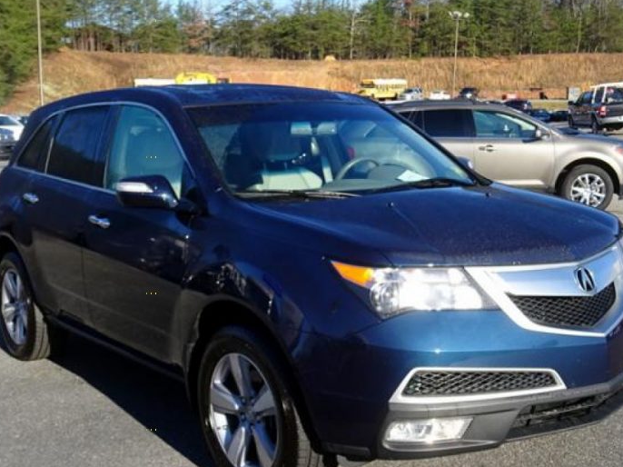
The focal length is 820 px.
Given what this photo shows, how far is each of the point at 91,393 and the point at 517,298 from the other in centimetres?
295

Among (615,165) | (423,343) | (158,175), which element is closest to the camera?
(423,343)

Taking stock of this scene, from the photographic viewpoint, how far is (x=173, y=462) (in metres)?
3.99

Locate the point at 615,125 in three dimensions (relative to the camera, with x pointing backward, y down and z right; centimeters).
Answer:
(-3552, -466, 1314)

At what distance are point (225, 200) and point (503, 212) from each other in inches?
49.7

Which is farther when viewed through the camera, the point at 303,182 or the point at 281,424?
the point at 303,182

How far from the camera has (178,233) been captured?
391 cm

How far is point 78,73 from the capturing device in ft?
258

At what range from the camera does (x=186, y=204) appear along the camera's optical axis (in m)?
3.92

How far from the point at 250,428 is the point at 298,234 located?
889 millimetres

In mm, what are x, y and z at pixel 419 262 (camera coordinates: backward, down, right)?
(-3118, 108, 408)

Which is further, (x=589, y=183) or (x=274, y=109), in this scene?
(x=589, y=183)

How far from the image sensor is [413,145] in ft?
15.9

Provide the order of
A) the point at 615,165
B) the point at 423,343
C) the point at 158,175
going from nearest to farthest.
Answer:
the point at 423,343 < the point at 158,175 < the point at 615,165

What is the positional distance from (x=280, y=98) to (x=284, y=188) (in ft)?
2.65

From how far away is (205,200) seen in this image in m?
3.87

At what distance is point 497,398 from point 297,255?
95 centimetres

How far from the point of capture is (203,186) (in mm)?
3923

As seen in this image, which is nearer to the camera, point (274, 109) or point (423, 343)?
point (423, 343)

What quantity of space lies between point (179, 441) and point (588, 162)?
9.50 metres

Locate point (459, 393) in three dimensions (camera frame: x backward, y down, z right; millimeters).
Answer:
(-3047, 596, 552)

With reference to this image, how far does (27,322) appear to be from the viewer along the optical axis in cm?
556

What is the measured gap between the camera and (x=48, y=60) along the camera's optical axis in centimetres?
7671
